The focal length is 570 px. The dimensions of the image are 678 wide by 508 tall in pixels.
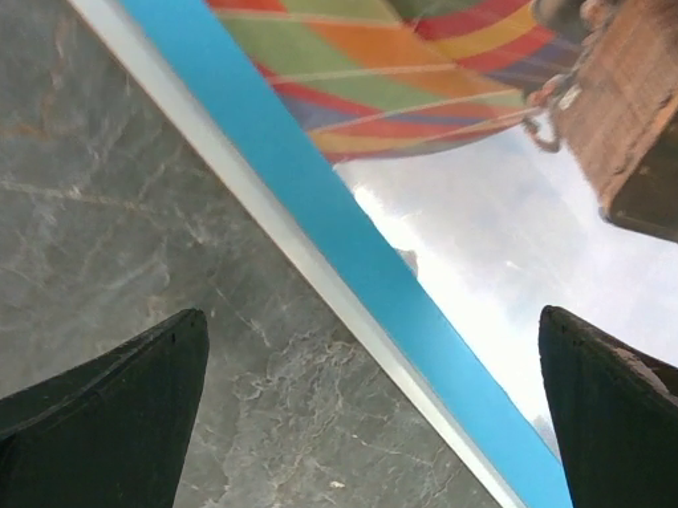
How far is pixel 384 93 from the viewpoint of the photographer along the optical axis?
203mm

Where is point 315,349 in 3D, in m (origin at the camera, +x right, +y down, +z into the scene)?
(-0.008, 0.036, 0.215)

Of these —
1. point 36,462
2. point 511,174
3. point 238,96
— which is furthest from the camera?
point 511,174

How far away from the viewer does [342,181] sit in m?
0.205

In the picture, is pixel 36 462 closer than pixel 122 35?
Yes

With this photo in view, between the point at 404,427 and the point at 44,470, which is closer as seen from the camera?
the point at 44,470

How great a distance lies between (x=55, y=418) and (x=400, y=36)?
16.7 cm

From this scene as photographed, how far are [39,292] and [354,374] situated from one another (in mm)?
115

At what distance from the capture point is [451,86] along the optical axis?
20.6 centimetres

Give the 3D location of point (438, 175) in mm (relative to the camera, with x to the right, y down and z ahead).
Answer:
(37, -29, 209)

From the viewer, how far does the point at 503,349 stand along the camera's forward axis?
0.721ft

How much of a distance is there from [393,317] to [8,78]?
15.1 cm

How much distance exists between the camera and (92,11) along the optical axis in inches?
7.53

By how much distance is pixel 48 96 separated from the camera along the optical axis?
0.196 meters

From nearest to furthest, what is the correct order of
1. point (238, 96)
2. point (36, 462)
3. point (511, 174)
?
point (36, 462) → point (238, 96) → point (511, 174)

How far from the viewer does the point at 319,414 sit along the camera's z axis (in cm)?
21.9

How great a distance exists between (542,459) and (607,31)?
0.546 ft

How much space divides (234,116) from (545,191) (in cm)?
11.8

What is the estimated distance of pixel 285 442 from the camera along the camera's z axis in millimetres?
219

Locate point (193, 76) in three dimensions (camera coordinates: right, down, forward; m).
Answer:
(-0.047, -0.058, 0.189)

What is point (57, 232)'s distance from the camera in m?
0.201

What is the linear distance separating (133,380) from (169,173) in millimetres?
111

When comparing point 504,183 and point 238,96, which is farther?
point 504,183
